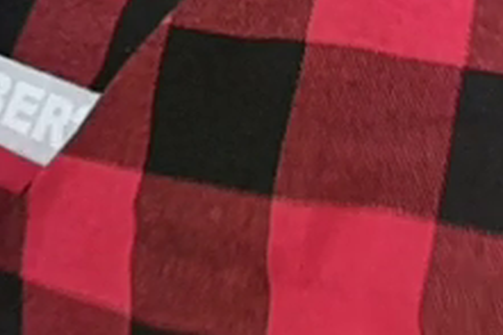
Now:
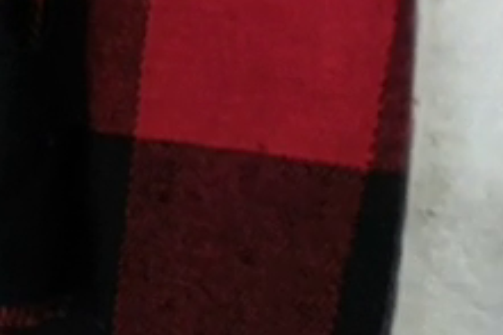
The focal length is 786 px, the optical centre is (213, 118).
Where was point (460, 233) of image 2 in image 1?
out of view
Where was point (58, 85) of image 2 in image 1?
out of view
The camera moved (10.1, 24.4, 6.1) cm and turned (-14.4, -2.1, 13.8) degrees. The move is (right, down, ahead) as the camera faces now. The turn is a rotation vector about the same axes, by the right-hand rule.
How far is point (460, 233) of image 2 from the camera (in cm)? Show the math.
Same point in image 1: out of view, so can't triangulate
Depth ≈ 9.8 cm
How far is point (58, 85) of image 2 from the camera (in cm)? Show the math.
Same point in image 1: out of view, so can't triangulate
Depth ≈ 12.2 cm
